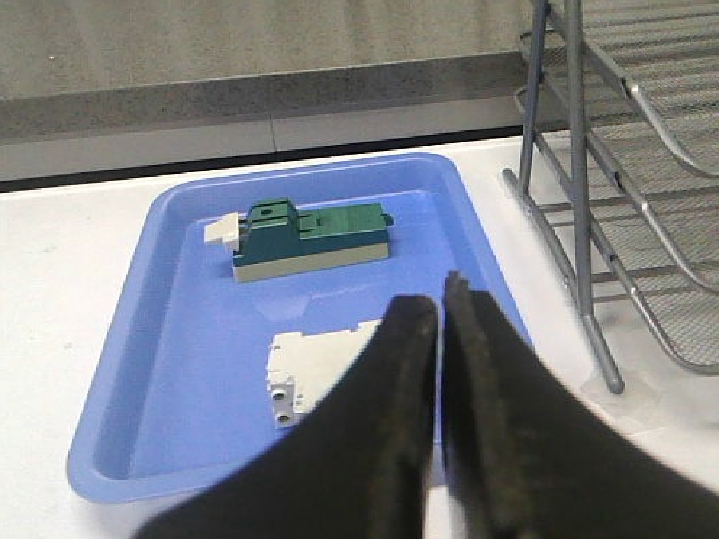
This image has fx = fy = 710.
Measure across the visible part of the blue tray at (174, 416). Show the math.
Real size ≈ 29.1 cm
Edges: (92, 382), (471, 206)
Apparent size = sqrt((471 - 92)^2 + (382 - 206)^2) = 418 px
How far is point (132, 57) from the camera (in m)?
0.74
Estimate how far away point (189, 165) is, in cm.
71.8
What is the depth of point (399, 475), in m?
0.07
